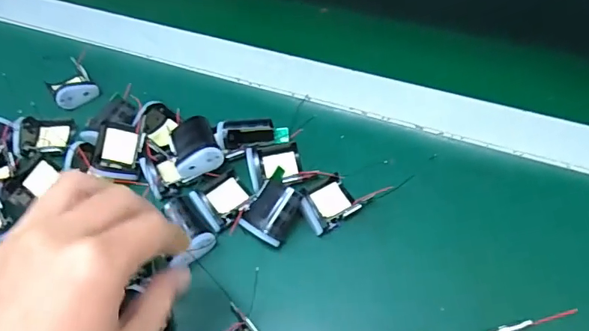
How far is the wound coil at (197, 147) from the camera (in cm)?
35.8
